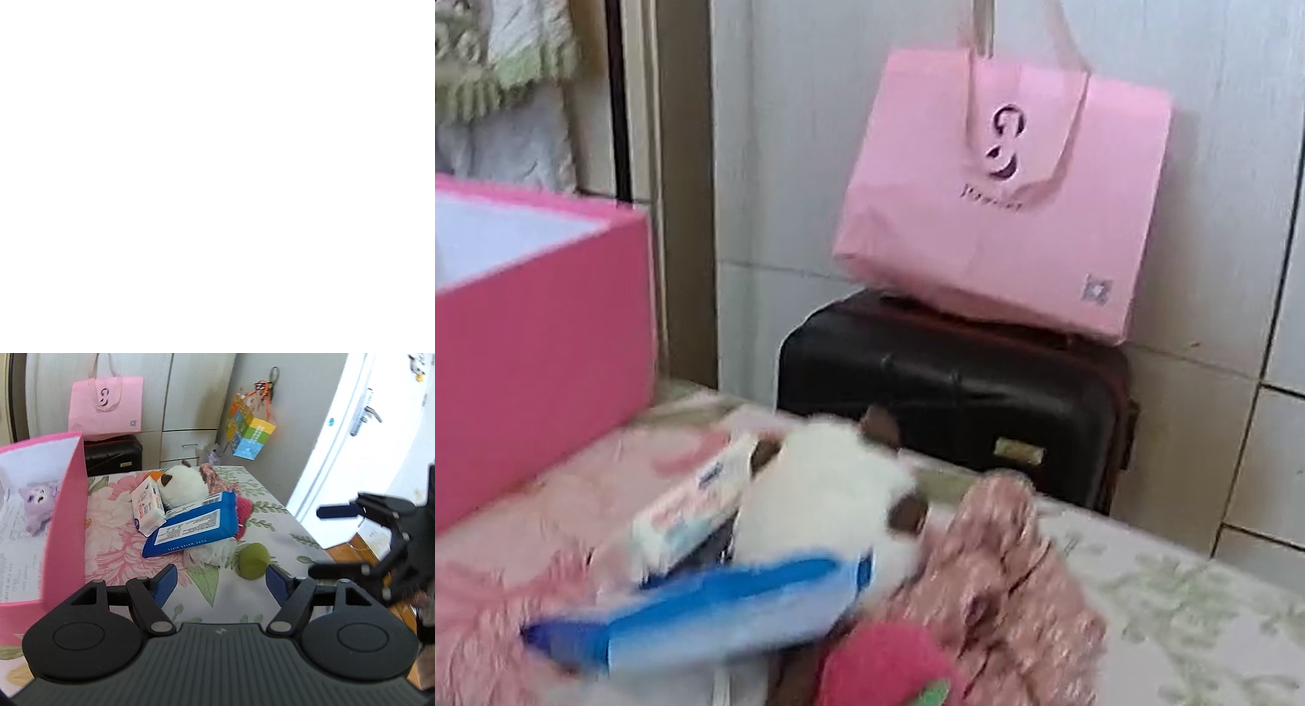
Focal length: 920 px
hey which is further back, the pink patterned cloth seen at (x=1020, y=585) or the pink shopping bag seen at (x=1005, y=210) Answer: pink shopping bag
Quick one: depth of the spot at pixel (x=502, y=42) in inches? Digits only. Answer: 45.2
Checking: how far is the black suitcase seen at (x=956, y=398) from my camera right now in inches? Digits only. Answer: 35.3
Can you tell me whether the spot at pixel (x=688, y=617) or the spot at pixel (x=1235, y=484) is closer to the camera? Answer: spot at pixel (x=688, y=617)
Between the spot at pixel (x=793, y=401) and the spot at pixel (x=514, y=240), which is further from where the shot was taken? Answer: spot at pixel (x=793, y=401)
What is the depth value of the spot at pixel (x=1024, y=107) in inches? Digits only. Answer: 36.2
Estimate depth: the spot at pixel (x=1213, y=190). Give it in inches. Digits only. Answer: 37.5
